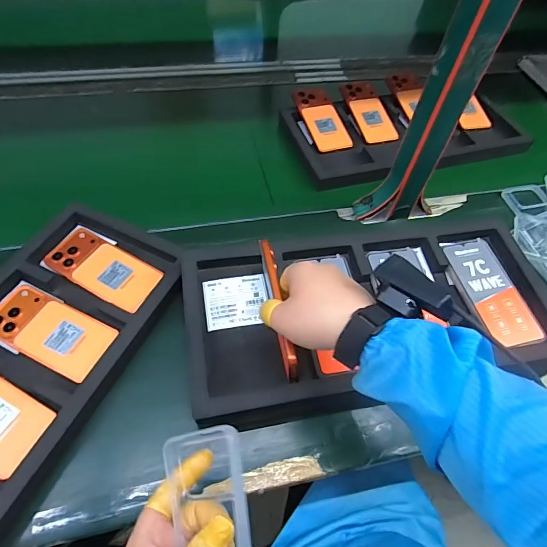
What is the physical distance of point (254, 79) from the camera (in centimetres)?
92.4

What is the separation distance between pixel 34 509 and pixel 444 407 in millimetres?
431

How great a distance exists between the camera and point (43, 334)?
0.49 meters

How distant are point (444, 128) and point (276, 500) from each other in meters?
0.64

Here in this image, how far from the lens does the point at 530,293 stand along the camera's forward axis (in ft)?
1.78

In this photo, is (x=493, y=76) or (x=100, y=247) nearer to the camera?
(x=100, y=247)

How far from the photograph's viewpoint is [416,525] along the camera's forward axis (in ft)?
1.68

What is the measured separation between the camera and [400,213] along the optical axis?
0.66 m

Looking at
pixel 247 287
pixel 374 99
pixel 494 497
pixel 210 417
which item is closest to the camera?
pixel 494 497

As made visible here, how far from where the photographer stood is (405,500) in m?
0.54

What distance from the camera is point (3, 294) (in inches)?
20.28

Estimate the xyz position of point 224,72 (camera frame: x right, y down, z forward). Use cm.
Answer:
(-11.6, -48.3, 91.9)

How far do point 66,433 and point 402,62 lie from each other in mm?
1060

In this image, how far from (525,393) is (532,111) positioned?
107.2 centimetres

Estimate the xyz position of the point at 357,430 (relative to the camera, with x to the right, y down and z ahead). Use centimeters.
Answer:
(10.3, 19.2, 47.0)

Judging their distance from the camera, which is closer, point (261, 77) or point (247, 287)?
point (247, 287)

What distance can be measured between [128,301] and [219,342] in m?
0.14

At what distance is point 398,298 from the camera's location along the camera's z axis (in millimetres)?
323

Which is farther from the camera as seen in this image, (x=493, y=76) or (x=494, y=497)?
(x=493, y=76)

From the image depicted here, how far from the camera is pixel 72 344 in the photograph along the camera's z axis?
1.589ft

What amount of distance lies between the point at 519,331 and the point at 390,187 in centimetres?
27.8

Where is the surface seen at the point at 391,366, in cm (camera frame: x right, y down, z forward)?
(9.0, 7.1, 29.4)

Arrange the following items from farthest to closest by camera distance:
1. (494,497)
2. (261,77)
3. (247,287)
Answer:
(261,77), (247,287), (494,497)
